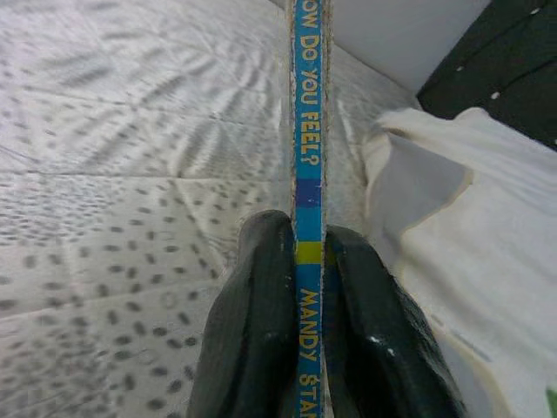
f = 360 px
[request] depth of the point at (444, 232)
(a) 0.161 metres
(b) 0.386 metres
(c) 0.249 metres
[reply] (c)
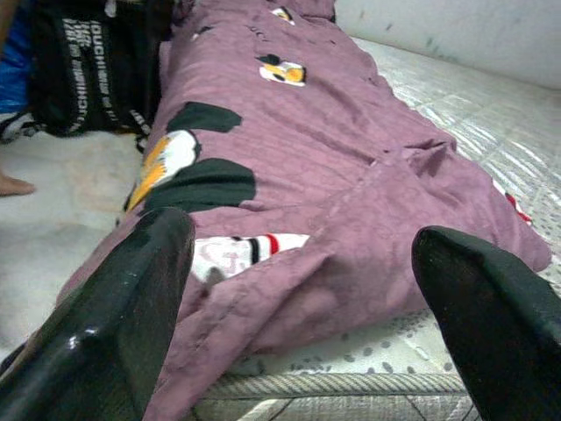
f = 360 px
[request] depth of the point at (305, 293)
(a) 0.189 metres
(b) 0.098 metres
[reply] (a)
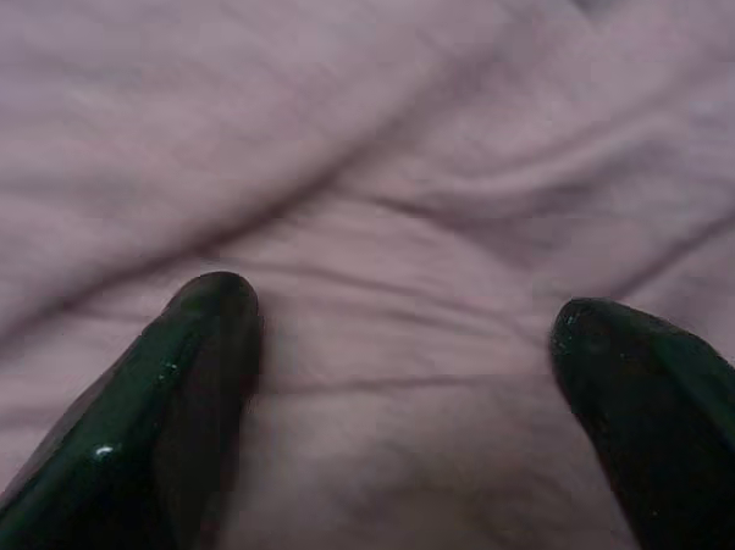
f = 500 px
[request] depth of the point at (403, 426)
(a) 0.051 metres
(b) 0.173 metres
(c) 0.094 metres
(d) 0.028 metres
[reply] (c)
